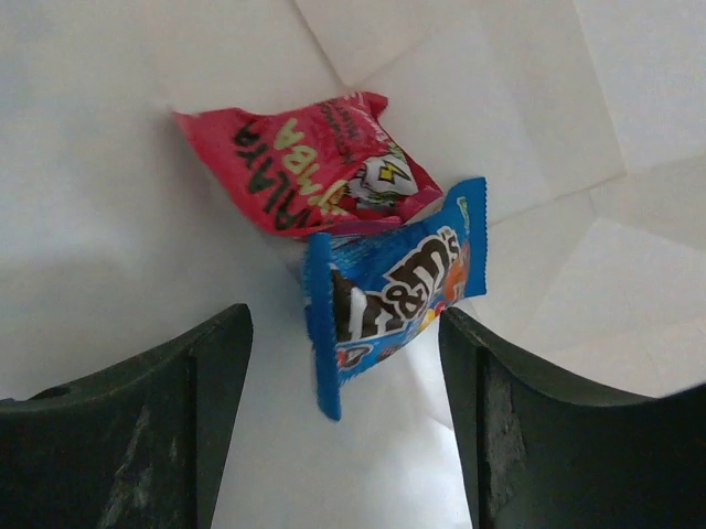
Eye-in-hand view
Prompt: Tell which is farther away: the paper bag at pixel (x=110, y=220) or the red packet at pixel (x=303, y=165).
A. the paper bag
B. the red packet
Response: B. the red packet

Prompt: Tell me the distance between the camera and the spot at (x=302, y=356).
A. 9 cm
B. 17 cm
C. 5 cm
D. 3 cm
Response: B. 17 cm

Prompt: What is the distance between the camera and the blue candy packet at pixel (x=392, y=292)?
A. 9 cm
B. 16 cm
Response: B. 16 cm

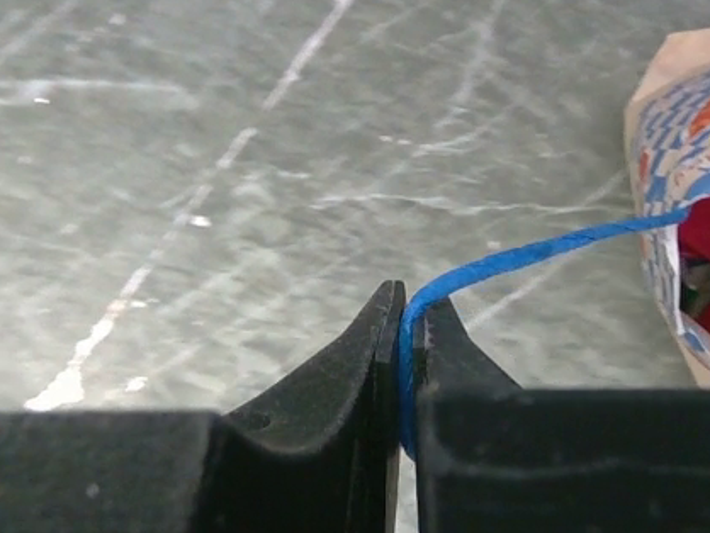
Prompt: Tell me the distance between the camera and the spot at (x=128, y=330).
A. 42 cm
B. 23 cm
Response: A. 42 cm

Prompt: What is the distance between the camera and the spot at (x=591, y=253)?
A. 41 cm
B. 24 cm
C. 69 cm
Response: A. 41 cm

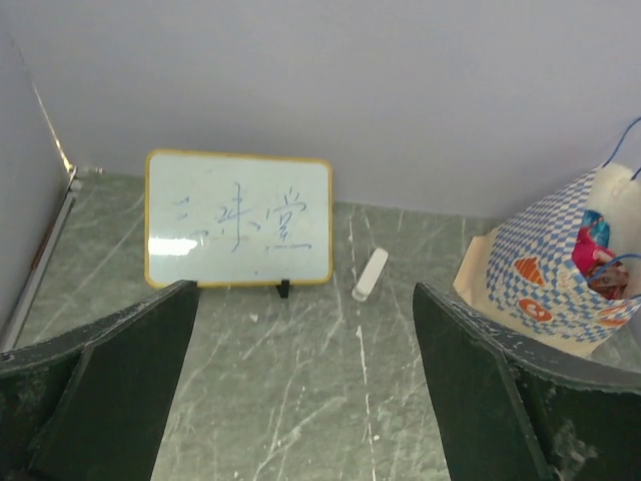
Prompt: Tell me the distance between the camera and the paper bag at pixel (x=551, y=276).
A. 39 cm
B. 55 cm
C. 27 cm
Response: B. 55 cm

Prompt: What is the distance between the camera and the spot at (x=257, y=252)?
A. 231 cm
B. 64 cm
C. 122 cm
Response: B. 64 cm

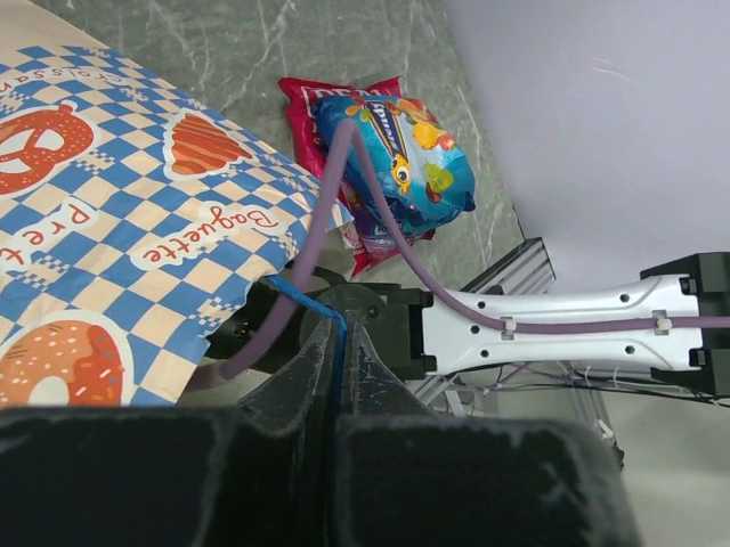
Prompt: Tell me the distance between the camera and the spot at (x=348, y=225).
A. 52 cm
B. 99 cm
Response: A. 52 cm

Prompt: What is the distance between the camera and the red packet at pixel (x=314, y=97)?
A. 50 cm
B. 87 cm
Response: A. 50 cm

